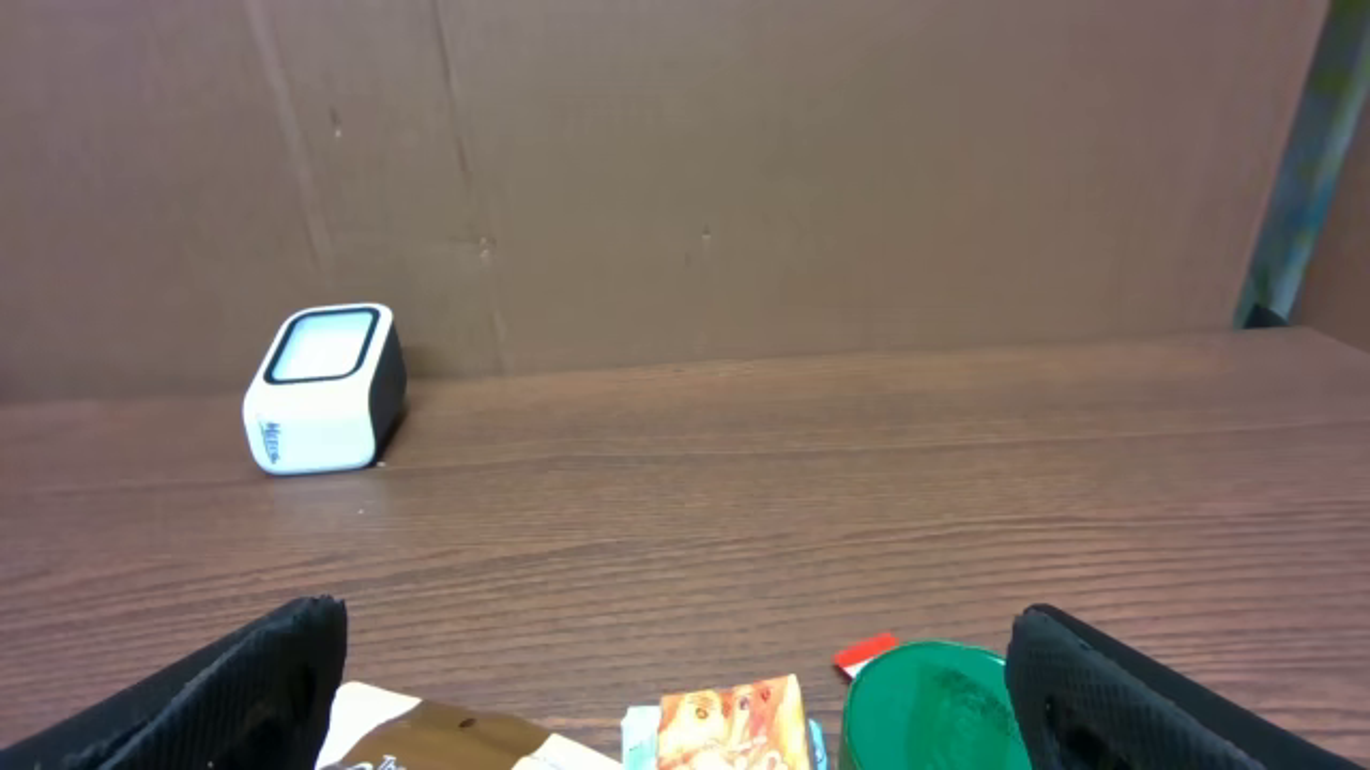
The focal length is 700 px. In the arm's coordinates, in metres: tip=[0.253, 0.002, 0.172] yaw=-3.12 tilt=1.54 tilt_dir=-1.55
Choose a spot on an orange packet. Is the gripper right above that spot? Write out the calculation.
Orange packet: pixel (735, 728)
Going straight down, the gripper lands: below the image
Gap right in the image ≈ 0.010 m
Gap up in the image ≈ 0.087 m
Image right, in the arm's axes = (cos(yaw), sin(yaw)) = (cos(-3.12), sin(-3.12)) = (-1.000, -0.022)
Image up, in the arm's axes = (-sin(yaw), cos(yaw)) = (0.022, -1.000)
Move = gap right × image right + gap up × image up = 0.010 × (-1.000, -0.022) + 0.087 × (0.022, -1.000) = (-0.008, -0.087) m
New position = tip + move = (0.253, 0.002) + (-0.008, -0.087) = (0.245, -0.085) m
Length of the move = √((-0.008)² + (-0.087)²) = 0.087 m
Lined up (within 0.02 m)? 0.087 ≥ 0.02, so no
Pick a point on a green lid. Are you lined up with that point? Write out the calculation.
Green lid: pixel (930, 713)
Going straight down, the gripper lands: below the image
Gap right in the image ≈ 0.064 m
Gap up in the image ≈ 0.065 m
Image right, in the arm's axes = (cos(yaw), sin(yaw)) = (cos(-3.12), sin(-3.12)) = (-1.000, -0.022)
Image up, in the arm's axes = (-sin(yaw), cos(yaw)) = (0.022, -1.000)
Move = gap right × image right + gap up × image up = 0.064 × (-1.000, -0.022) + 0.065 × (0.022, -1.000) = (-0.063, -0.066) m
New position = tip + move = (0.253, 0.002) + (-0.063, -0.066) = (0.190, -0.064) m
Length of the move = √((-0.063)² + (-0.066)²) = 0.091 m
Lined up (within 0.02 m)? 0.091 ≥ 0.02, so no
